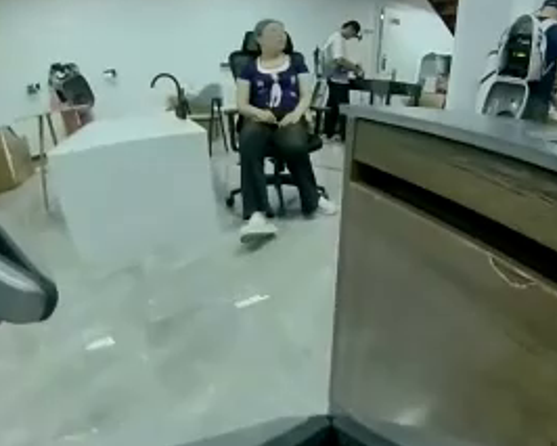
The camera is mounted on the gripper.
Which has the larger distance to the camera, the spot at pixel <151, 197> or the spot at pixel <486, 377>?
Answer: The spot at pixel <151, 197>.
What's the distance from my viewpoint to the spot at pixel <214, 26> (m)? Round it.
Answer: Approximately 4.1 m.
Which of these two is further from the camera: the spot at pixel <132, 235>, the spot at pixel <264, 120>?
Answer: The spot at pixel <264, 120>.
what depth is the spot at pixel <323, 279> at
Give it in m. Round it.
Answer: Approximately 1.4 m.
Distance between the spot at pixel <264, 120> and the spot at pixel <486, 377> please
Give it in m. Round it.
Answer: Approximately 1.9 m.
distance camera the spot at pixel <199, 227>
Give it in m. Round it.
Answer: Approximately 1.7 m.
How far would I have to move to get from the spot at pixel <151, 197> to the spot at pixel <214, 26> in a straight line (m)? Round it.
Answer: Approximately 3.6 m.
